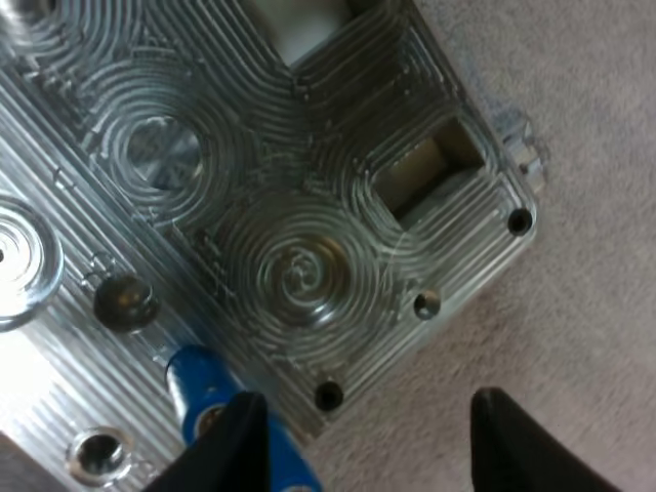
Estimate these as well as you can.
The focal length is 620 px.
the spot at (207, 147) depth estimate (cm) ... 18.9
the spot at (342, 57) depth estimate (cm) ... 20.0
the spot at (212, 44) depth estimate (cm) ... 18.6
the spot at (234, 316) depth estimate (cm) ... 19.8
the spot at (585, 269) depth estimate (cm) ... 31.5
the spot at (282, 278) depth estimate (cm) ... 20.2
